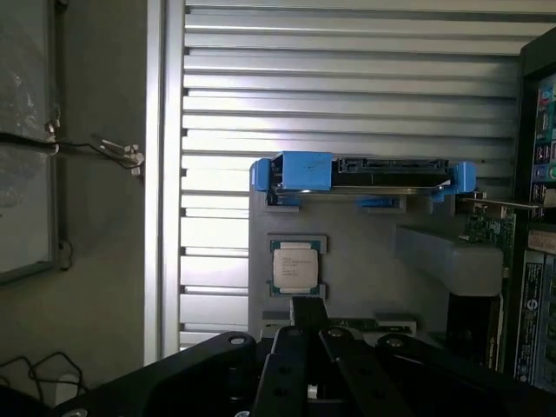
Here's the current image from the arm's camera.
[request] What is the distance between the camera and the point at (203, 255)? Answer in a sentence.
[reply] The point at (203, 255) lies at roughly 0.349 m from the camera.
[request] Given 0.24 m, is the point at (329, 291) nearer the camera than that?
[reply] no
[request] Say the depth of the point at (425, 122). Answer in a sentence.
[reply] The z-distance from the camera to the point at (425, 122) is 0.335 m.
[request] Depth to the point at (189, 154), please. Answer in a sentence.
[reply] In this image, the depth of the point at (189, 154) is roughly 0.344 m.
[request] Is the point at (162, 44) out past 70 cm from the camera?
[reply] no
